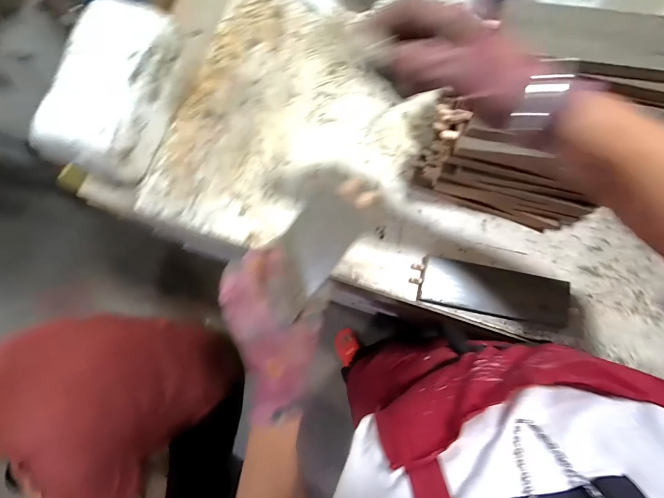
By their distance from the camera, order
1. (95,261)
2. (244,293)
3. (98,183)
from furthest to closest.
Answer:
(95,261)
(98,183)
(244,293)

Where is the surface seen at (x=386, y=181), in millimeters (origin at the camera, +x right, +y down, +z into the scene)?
(86, -104, 524)

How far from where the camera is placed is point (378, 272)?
0.49 metres

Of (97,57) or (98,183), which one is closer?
(97,57)

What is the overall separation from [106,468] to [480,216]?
2.743 feet

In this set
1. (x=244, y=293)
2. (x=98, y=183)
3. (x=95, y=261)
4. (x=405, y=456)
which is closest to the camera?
(x=405, y=456)

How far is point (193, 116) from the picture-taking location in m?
0.57

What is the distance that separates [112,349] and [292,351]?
1.975ft

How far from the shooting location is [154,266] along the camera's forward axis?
5.071ft

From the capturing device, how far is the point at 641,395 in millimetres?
209

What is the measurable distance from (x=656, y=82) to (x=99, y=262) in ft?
5.66

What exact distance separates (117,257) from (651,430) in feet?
5.60

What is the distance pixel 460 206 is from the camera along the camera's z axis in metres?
0.50

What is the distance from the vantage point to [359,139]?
0.55 meters

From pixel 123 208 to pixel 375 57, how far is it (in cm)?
47.0

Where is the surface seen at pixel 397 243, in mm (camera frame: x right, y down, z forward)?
(100, -8, 504)

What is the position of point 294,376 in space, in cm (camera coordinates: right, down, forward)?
(-3.9, 13.3, 34.2)

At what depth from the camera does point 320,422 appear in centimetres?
124.2

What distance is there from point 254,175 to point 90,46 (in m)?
0.27

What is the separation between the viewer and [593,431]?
0.20 meters

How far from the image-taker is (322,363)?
130.8 centimetres

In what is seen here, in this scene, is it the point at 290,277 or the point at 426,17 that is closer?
the point at 426,17

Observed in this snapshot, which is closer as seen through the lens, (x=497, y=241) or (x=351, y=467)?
(x=351, y=467)
